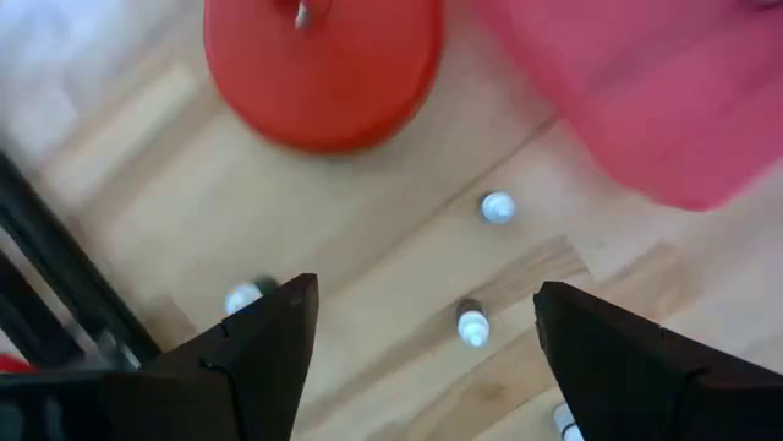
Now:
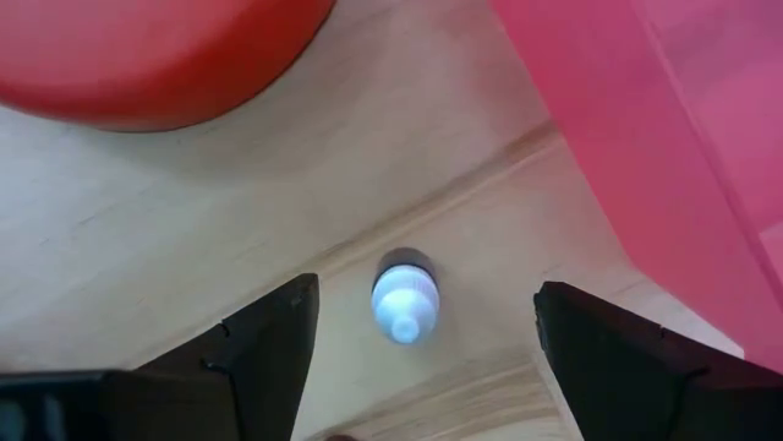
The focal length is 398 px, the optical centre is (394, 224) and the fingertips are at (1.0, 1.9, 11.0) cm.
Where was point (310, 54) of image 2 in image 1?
[429, 99]
